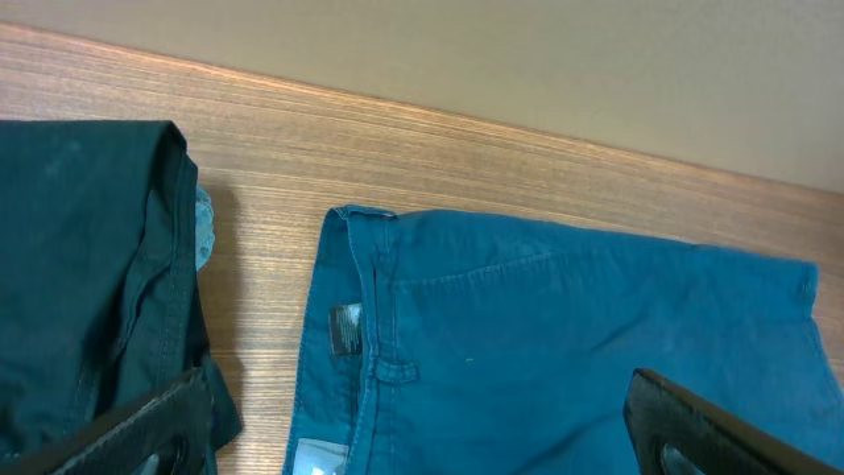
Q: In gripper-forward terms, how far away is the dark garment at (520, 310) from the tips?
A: Roughly 213 mm.
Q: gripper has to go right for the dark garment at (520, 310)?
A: Yes.
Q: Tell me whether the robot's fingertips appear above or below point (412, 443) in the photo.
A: Above.
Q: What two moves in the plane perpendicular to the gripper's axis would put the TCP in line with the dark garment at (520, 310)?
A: Right 79 mm; down 131 mm.
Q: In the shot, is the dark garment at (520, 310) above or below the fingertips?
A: Above.
